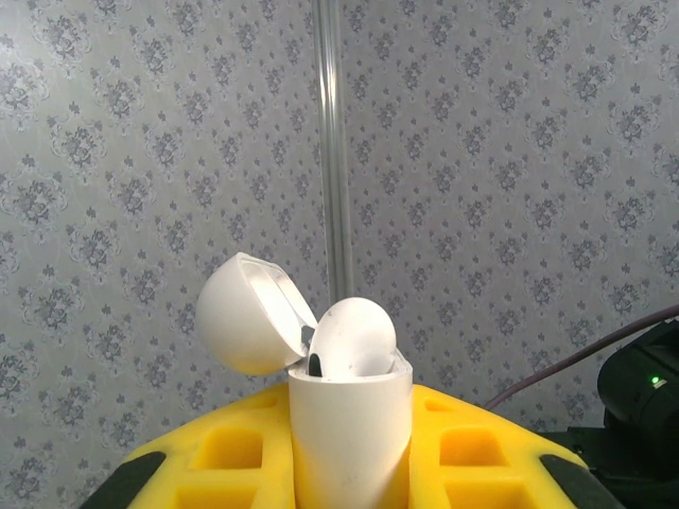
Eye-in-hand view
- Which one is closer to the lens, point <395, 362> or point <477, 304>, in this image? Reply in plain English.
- Between point <395, 362> and point <477, 304>, the lens is nearest to point <395, 362>.
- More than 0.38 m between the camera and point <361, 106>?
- Yep.
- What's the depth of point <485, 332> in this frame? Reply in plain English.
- Point <485, 332> lies at roughly 0.784 m from the camera.
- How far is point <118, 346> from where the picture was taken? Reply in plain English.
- The depth of point <118, 346> is 0.564 m.
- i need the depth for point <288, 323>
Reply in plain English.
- Measured from the camera, point <288, 323> is 0.080 m away.
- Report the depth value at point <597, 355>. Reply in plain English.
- The depth of point <597, 355> is 0.673 m.
